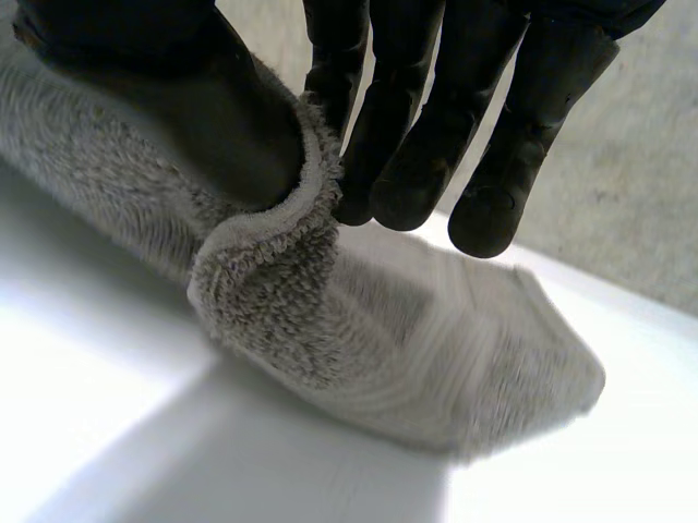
Input: Please report the distance between the lens and point (x=604, y=185).
Output: Approx. 0.586 m
Input: Please report the distance between the lens and point (x=669, y=161).
Output: Approx. 0.555 m
Input: Please report the distance between the lens and point (x=243, y=22).
Output: Approx. 0.695 m
